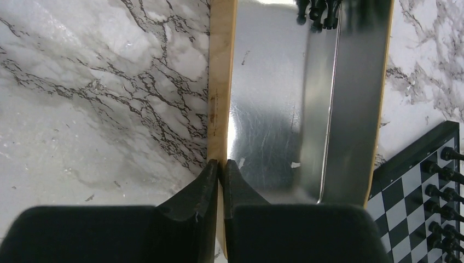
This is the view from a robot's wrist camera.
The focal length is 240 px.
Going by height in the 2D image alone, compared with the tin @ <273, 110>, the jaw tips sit lower.
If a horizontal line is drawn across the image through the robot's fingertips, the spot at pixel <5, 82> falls above it.
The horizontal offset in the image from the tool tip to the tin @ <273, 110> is 40 millimetres right.
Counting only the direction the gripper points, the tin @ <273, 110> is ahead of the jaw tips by 59 millimetres.
